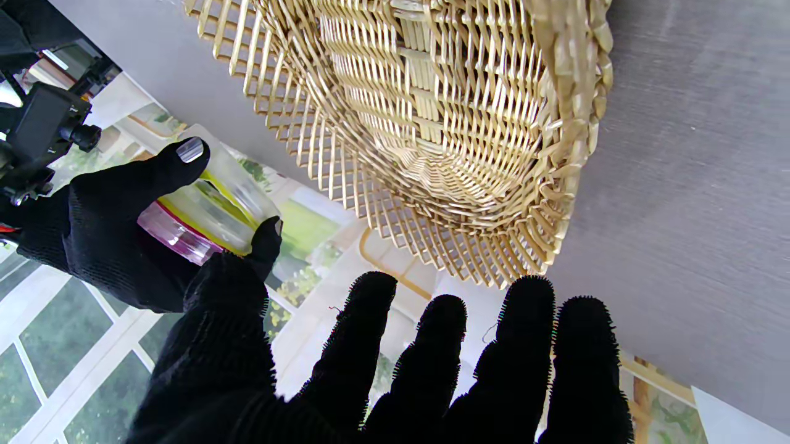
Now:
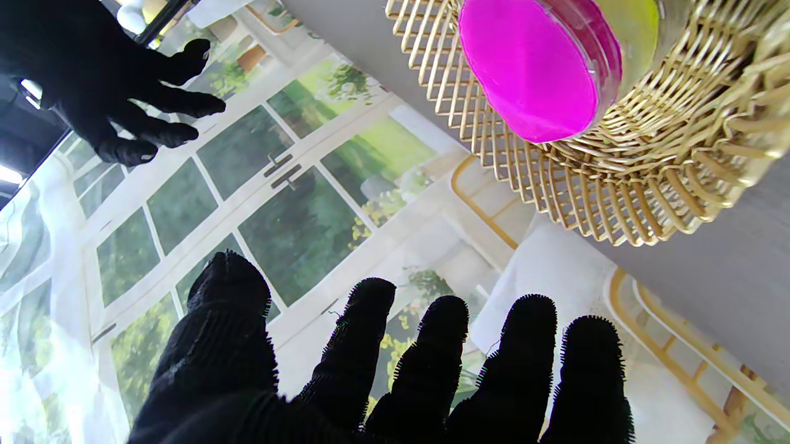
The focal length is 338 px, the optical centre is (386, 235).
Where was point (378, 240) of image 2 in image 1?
[299, 320]
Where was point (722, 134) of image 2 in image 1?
[542, 196]
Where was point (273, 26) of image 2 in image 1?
[160, 131]
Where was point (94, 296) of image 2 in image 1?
out of view
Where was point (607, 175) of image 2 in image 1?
[481, 230]
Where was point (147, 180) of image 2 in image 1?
[20, 313]
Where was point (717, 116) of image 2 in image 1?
[535, 182]
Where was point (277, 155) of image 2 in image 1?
hidden
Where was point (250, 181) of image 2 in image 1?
hidden
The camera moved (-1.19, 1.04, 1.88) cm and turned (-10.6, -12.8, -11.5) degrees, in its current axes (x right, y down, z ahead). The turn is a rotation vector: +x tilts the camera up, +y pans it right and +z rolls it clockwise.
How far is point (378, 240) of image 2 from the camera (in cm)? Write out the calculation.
In image 1: (299, 320)
Lens distortion: small
With the camera's turn undone = (299, 320) rotated by (10.6, 12.8, 11.5) degrees = (369, 244)
Parallax in x = 369 − 378 = -9 px, too small to triangulate
Depth by eye ≈ 57.9 cm
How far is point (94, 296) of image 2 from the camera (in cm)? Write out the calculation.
In image 1: out of view, so can't triangulate
Depth by eye ≈ 71.8 cm
